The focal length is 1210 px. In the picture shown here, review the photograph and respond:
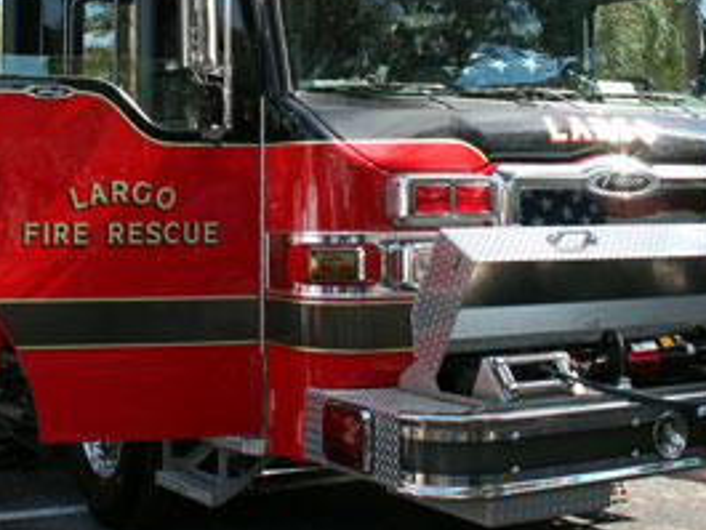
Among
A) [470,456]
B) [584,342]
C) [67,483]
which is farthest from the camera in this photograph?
[67,483]

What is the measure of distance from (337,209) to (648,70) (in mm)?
1953

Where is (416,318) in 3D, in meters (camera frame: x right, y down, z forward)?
(0.22, 0.19, 4.41)

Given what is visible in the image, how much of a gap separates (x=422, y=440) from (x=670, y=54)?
103 inches

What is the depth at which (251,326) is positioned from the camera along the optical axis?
15.9 ft

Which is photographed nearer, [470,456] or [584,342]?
[470,456]

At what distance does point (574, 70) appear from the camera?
5295mm

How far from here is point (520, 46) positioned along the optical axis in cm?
519

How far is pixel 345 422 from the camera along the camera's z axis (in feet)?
14.2

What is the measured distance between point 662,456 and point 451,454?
889 mm

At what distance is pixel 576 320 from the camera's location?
4.66 meters

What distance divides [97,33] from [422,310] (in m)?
1.93

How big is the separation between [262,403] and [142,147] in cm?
113

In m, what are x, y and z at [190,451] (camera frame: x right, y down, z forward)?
(-0.73, 0.83, 5.46)

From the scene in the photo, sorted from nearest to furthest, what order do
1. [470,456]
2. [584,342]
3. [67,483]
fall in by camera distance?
[470,456], [584,342], [67,483]

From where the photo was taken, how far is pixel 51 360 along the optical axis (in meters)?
4.79

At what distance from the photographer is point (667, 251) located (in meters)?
4.67

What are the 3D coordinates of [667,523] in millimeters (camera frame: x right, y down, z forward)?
(1556, 1281, 6403)

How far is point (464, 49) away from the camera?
5018 mm

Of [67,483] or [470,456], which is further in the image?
[67,483]

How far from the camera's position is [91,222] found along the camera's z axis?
481 centimetres

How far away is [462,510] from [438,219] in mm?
1014
